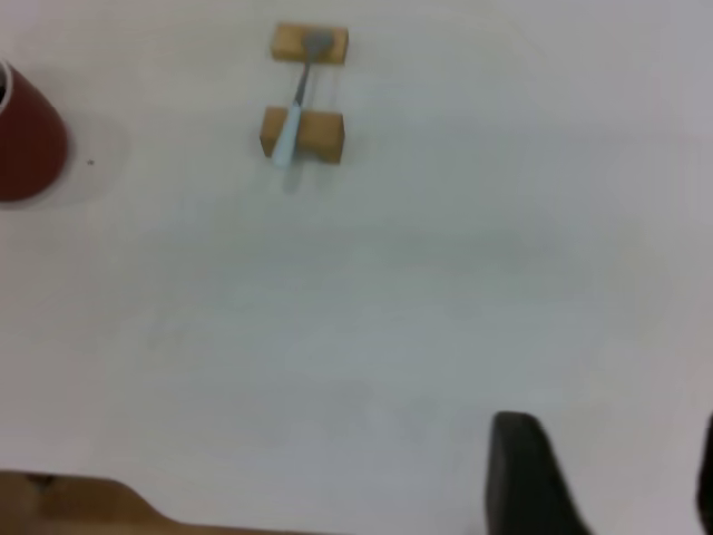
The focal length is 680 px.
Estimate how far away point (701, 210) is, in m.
0.51
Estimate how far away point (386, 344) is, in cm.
48.6
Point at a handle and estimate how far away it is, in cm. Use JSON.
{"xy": [283, 151], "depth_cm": 52.1}
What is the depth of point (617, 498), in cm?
44.0
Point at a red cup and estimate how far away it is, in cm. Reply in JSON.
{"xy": [33, 134], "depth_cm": 51.3}
